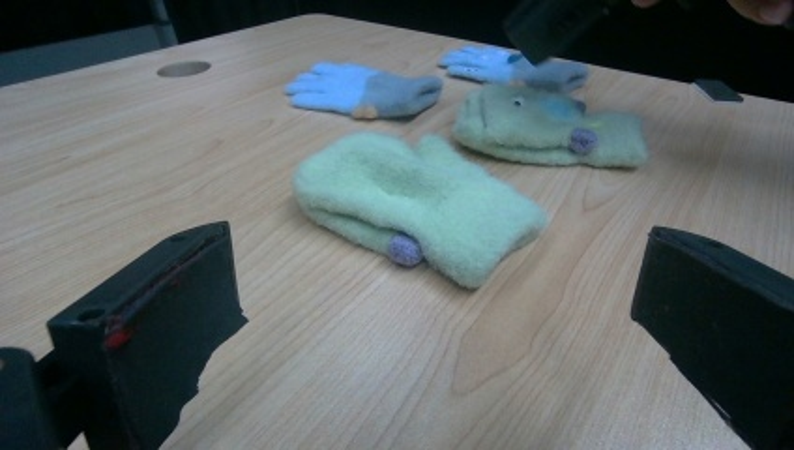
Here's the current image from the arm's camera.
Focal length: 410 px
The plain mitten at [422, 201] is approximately 0.106 m in width.
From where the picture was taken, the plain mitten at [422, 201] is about 0.188 m away.
